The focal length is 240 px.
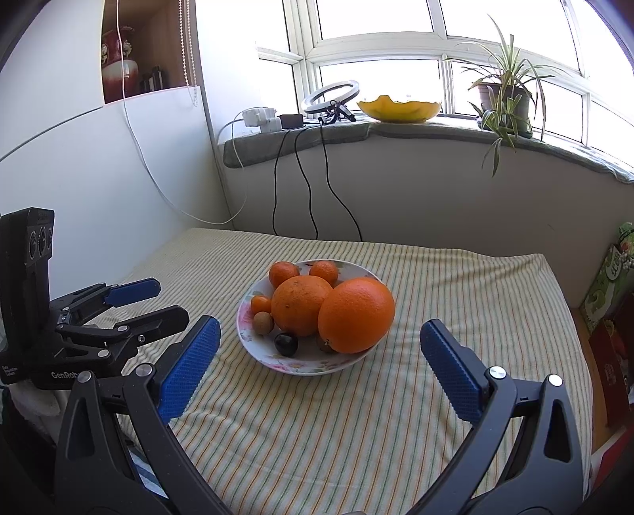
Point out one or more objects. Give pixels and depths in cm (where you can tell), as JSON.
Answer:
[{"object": "potted green spider plant", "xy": [505, 99]}, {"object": "small black tripod", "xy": [338, 112], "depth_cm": 64.2}, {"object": "red patterned vase", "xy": [115, 59]}]

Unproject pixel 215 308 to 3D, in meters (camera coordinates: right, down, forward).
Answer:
(-0.152, 0.086, 0.329)

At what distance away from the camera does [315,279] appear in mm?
262

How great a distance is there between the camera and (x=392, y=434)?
0.16 m

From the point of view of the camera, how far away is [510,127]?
0.26 metres

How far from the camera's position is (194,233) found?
0.56 meters

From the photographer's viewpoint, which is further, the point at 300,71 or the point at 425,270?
the point at 300,71

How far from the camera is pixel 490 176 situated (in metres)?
0.40

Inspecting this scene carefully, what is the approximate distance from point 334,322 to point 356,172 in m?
0.40

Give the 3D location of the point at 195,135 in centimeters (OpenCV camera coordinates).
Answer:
(-34.7, -32.0, 56.5)

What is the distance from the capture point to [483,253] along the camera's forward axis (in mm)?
487

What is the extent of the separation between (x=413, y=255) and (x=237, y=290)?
28.0 cm

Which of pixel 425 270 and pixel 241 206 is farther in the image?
pixel 241 206

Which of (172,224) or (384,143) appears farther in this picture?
(172,224)

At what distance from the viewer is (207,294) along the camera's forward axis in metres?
0.36

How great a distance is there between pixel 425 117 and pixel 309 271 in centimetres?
42.2

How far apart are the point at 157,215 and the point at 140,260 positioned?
120mm

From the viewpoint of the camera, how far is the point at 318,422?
0.18m
